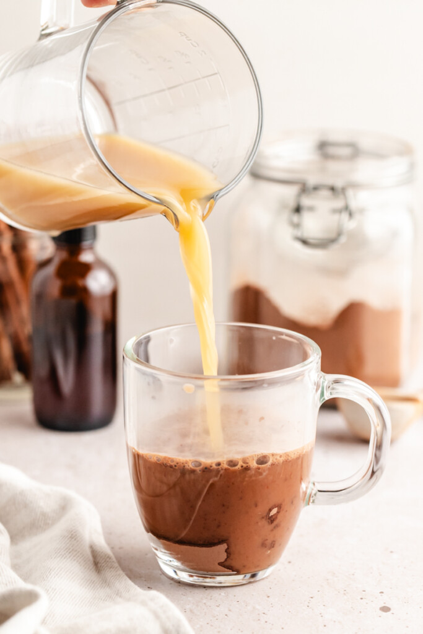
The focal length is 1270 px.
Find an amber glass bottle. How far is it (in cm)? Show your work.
Location: (75, 335)
Endpoints: (73, 430), (77, 229)
Size in pixels = √((77 - 73)² + (430 - 229)²) = 201 px
Real size ≈ 11.8 cm
Distance from the camera = focal length × real size / size in pixels = 1270 × 11.8 / 201 = 74.6 cm
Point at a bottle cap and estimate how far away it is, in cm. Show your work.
Location: (77, 236)
Endpoints: (54, 240), (96, 232)
Size in pixels = √((96 - 54)² + (240 - 232)²) = 43 px
Real size ≈ 2.5 cm
Distance from the camera = focal length × real size / size in pixels = 1270 × 2.5 / 43 = 73.8 cm
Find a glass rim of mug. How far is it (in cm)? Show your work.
Location: (230, 378)
Endpoints: (123, 353), (321, 355)
Size in pixels = √((321 - 123)² + (355 - 353)²) = 198 px
Real size ≈ 8.8 cm
Distance from the camera = focal length × real size / size in pixels = 1270 × 8.8 / 198 = 56.4 cm
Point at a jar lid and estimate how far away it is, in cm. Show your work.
Location: (336, 159)
Endpoints: (256, 158), (414, 160)
Size in pixels = √((414 - 256)² + (160 - 158)²) = 158 px
Real size ≈ 9.8 cm
Distance from the camera = focal length × real size / size in pixels = 1270 × 9.8 / 158 = 78.8 cm
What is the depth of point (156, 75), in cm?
62.9
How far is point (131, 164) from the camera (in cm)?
61.0
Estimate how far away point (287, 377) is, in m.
0.561
